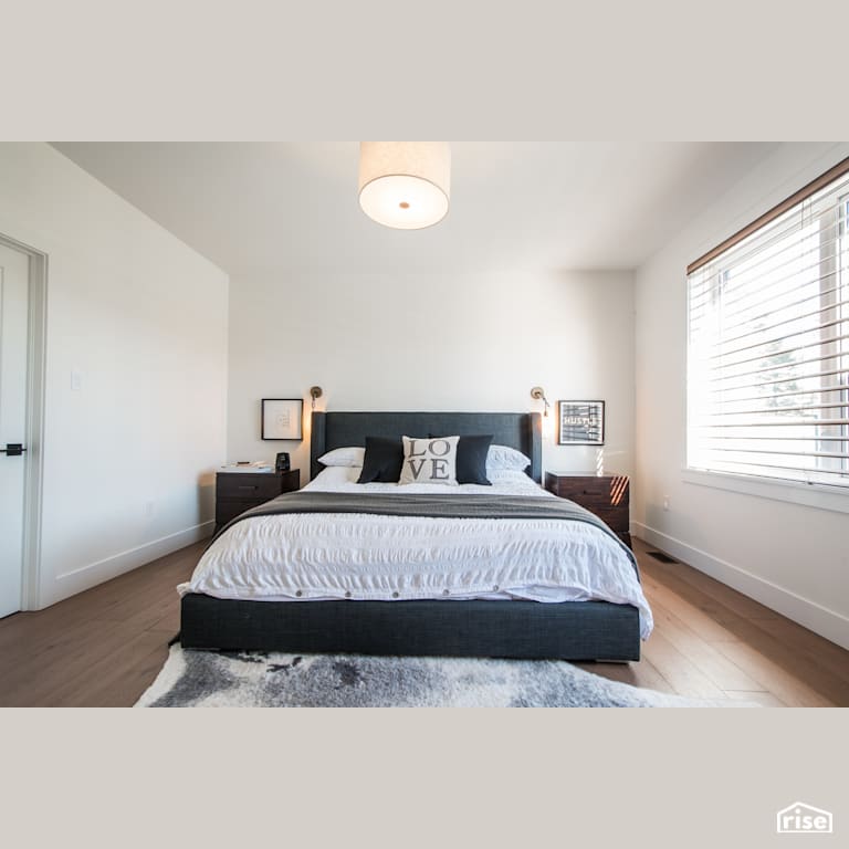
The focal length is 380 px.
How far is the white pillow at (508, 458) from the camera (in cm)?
328.7
